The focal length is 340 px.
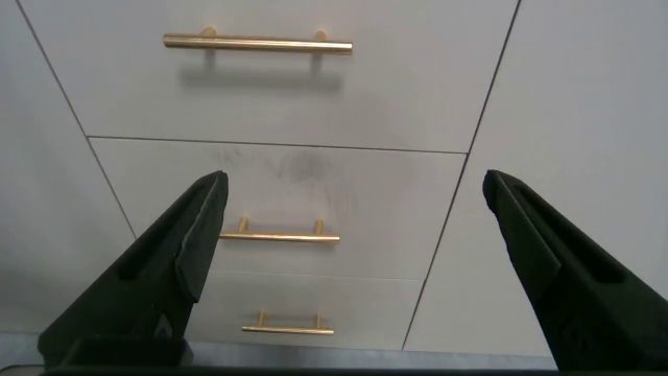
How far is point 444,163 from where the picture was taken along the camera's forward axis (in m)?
0.37

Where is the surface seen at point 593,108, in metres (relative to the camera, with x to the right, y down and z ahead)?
(0.256, -0.078, 0.327)

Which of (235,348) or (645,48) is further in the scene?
(235,348)

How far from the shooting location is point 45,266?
509 mm

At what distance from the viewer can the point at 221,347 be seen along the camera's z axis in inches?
29.36

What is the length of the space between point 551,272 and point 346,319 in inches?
21.76

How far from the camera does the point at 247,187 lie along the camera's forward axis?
393mm

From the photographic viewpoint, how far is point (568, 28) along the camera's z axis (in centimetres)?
27.9

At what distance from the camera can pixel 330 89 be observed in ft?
1.04

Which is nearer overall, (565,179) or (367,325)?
(565,179)

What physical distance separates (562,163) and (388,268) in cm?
25.7

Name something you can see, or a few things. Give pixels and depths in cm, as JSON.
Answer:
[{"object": "drawer fronts", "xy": [283, 198], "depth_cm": 40.6}]

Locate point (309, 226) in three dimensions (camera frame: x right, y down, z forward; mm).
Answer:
(-27, 49, 436)

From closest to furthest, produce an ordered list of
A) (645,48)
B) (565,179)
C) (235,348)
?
(645,48)
(565,179)
(235,348)

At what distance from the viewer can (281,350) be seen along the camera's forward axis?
73.6 centimetres

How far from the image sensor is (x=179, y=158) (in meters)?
0.37

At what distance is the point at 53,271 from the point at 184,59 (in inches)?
17.19

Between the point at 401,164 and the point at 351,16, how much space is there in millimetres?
162
